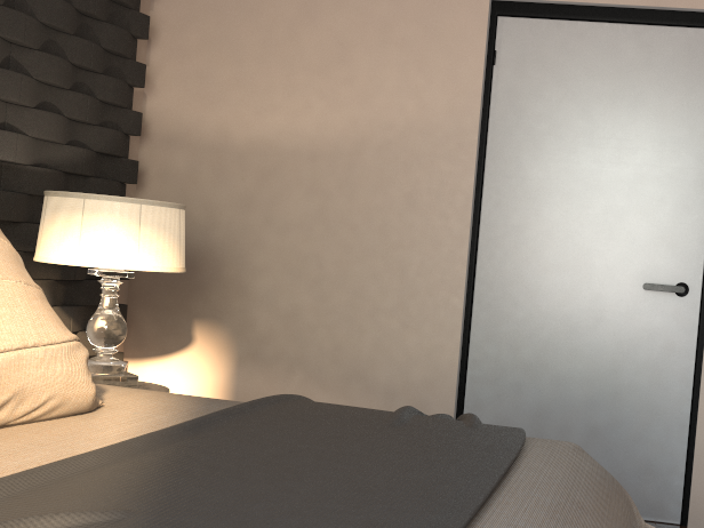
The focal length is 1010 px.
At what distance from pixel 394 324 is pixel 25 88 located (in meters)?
1.61

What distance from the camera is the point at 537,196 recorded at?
13.5 ft

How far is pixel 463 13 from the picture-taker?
4.18 meters

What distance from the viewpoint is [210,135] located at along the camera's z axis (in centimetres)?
451

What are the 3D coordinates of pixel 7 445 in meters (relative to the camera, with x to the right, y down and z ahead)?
(-0.57, 0.31, 1.83)

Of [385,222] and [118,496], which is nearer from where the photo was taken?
[118,496]

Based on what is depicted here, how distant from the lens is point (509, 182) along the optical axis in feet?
13.7

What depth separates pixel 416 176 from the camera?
4.23m

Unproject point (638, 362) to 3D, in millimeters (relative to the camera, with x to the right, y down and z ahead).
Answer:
(1159, 404, 3979)

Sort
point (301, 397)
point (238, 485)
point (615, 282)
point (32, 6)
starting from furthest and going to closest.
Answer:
point (615, 282) → point (32, 6) → point (301, 397) → point (238, 485)

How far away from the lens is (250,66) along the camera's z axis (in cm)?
446

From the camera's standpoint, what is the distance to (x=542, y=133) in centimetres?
412

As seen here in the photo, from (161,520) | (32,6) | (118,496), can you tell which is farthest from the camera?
(32,6)

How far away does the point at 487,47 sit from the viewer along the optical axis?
4183 millimetres

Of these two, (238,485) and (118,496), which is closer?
(118,496)

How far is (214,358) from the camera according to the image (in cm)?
449

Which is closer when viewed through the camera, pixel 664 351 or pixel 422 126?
pixel 664 351

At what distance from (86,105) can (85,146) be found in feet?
0.55

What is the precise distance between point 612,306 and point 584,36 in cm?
112

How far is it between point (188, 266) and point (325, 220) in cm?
64

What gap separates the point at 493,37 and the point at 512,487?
9.00 feet

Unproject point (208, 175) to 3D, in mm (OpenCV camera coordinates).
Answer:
(-596, -377, 4515)

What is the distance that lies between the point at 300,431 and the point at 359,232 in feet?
7.68
